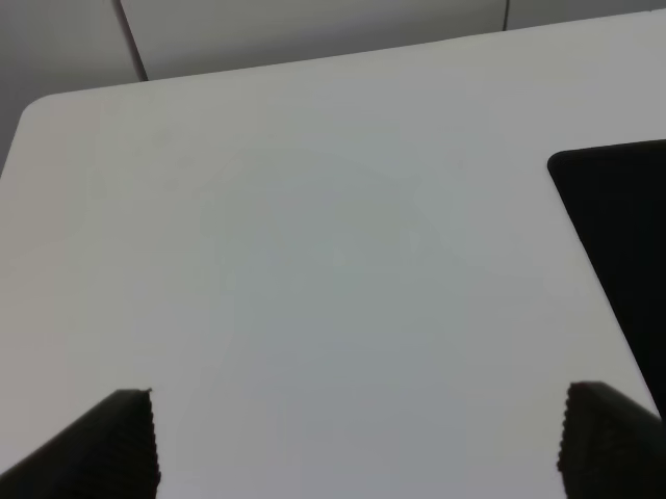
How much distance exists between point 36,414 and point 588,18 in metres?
0.669

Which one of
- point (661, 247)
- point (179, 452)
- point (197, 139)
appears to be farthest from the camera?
point (197, 139)

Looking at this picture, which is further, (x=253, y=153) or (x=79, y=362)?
(x=253, y=153)

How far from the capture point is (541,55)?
2.033 ft

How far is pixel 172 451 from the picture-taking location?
374 millimetres

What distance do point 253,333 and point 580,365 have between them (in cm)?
21.1

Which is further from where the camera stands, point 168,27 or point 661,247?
point 168,27

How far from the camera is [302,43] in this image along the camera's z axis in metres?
0.686

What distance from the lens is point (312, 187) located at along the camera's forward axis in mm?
512

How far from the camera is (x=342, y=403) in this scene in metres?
0.389

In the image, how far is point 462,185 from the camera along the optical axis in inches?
20.00

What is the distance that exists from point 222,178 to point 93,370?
18.7 centimetres

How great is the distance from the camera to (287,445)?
374 mm

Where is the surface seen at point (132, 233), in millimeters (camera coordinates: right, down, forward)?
(-152, -10, 486)

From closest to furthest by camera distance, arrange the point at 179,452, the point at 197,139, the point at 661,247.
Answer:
the point at 179,452 → the point at 661,247 → the point at 197,139

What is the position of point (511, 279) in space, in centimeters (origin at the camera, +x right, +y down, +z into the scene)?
(12.6, 2.3, 44.7)

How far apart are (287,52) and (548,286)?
1.308 feet

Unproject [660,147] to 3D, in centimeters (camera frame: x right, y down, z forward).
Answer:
(26.8, -8.1, 52.2)

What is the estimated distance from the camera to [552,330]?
0.419 meters

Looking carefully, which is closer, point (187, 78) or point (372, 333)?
point (372, 333)

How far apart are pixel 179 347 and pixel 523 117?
0.354 meters

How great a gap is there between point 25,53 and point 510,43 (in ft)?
1.595

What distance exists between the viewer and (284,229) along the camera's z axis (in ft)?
1.588
